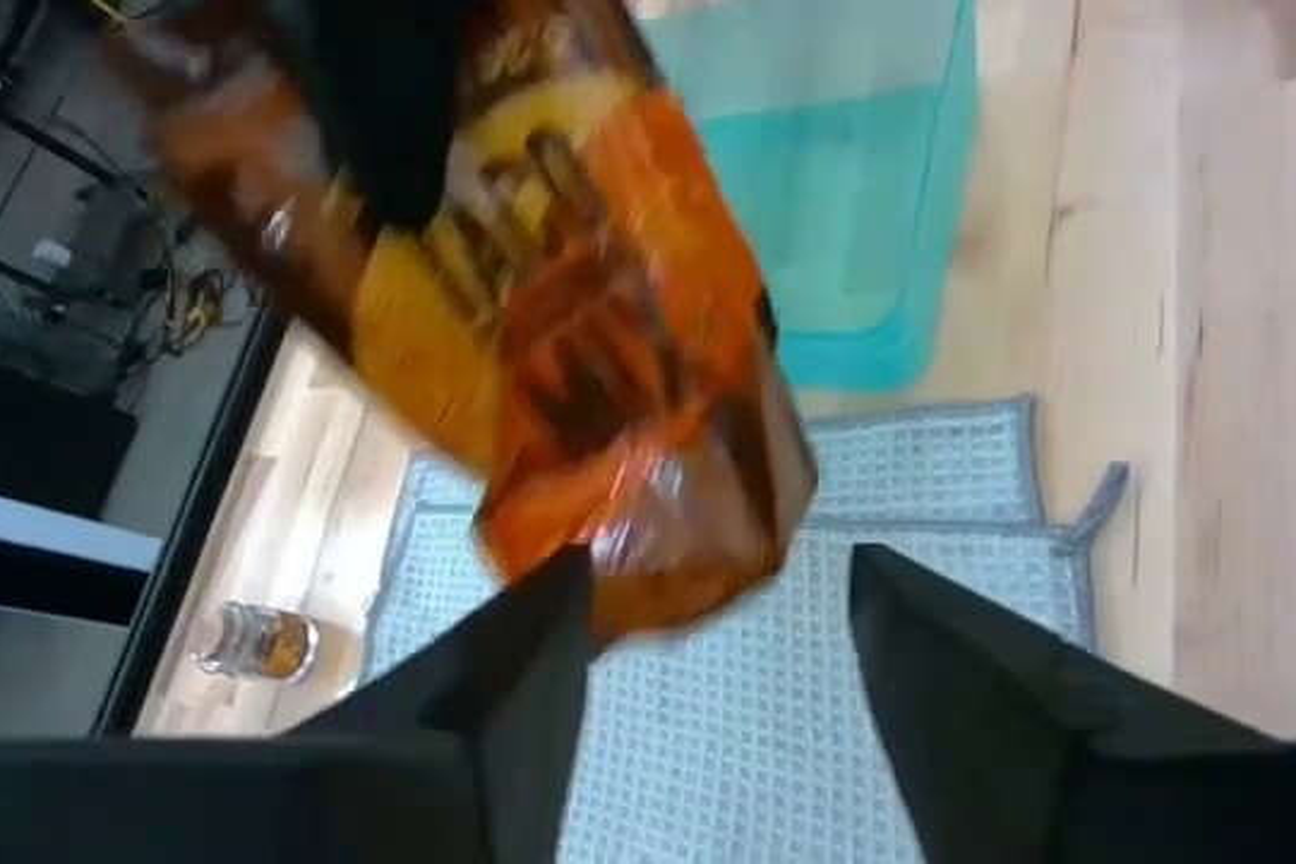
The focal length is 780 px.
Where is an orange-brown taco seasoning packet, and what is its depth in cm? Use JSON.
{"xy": [541, 325], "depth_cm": 12.7}
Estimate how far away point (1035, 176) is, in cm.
33.9
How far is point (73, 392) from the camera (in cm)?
235.6
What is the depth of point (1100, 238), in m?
0.315
